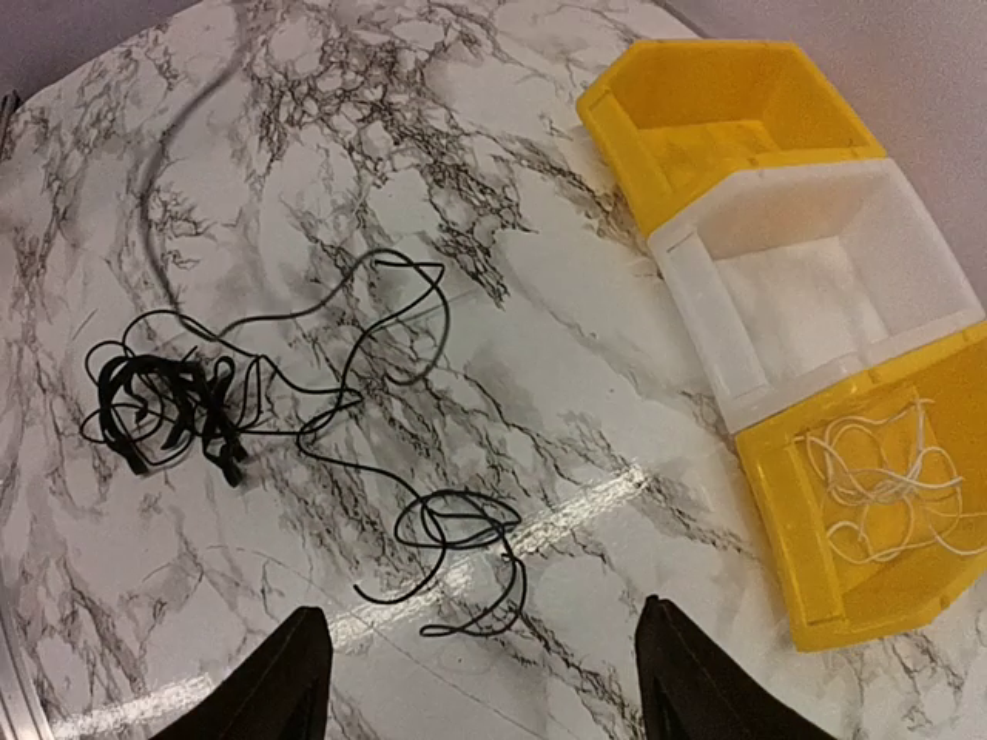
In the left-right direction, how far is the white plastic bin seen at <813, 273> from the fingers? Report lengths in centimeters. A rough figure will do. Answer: right by 23 centimeters
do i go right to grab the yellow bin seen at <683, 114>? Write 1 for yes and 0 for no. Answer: 1
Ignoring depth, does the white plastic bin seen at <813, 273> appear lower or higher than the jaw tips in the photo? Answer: higher
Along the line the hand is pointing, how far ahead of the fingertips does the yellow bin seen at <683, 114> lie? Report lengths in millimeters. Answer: 334 millimeters
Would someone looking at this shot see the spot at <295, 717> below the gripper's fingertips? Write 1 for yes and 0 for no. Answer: 1
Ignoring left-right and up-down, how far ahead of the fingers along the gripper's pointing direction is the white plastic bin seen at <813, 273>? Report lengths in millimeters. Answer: 243 millimeters
